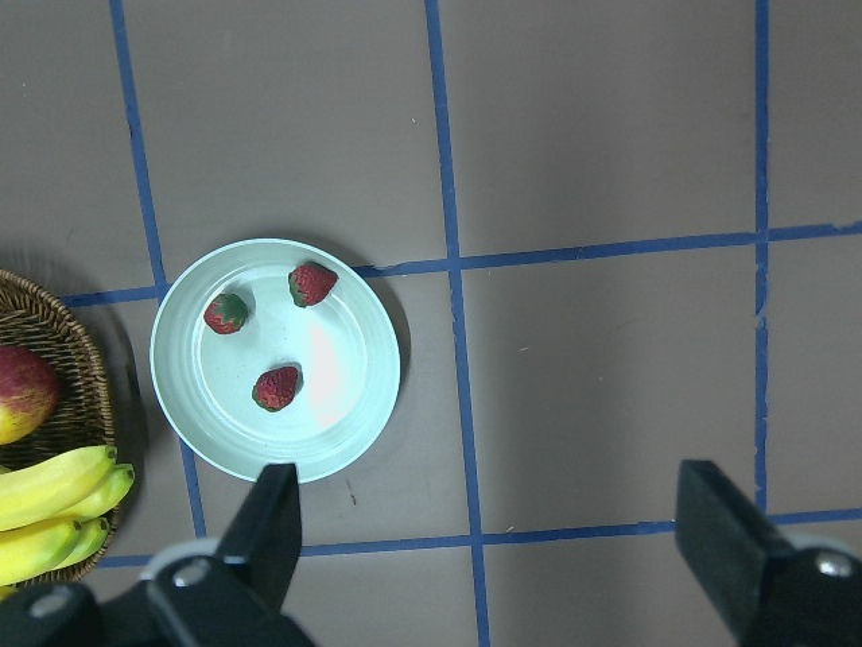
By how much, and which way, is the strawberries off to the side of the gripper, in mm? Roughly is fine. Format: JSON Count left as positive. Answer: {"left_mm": 181}
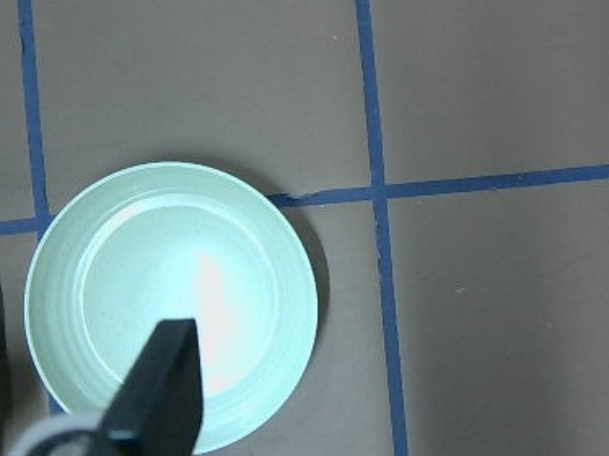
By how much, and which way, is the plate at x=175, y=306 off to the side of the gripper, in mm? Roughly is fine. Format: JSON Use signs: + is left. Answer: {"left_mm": 157}
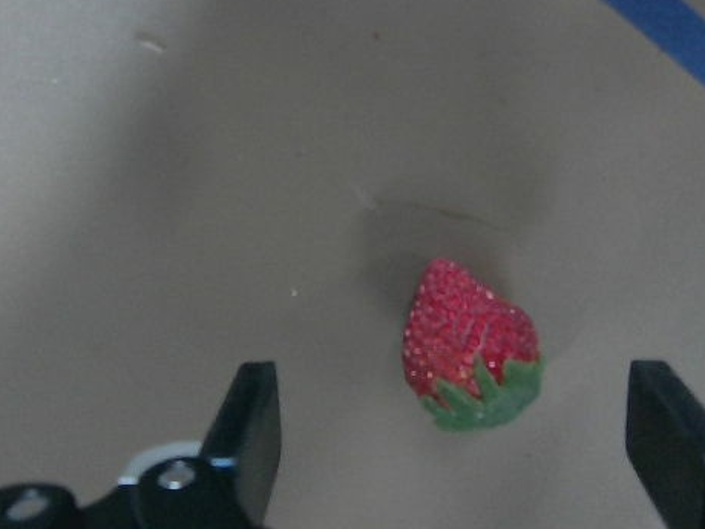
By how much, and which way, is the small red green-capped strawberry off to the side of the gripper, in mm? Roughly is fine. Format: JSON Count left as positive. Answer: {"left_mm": -4}
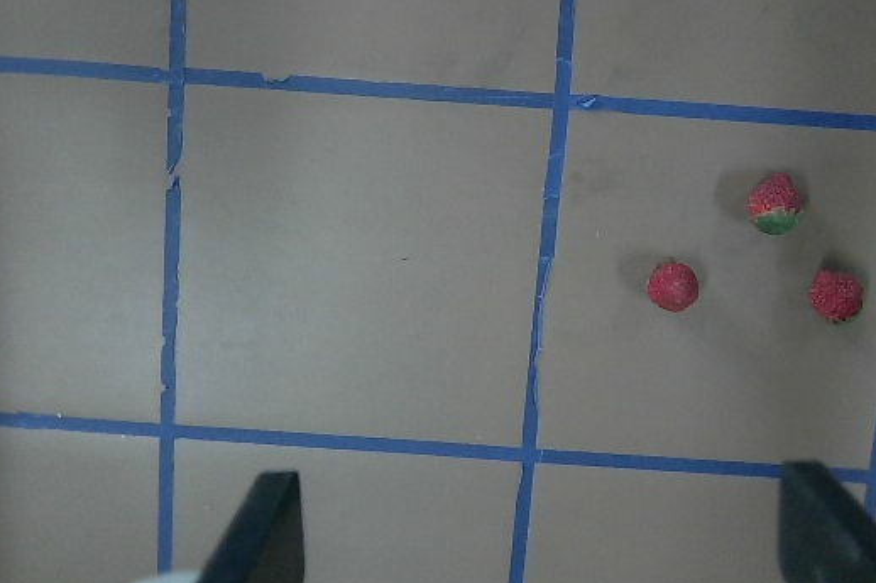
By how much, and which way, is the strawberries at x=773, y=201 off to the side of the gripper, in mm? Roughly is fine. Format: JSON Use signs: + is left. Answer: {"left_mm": -166}
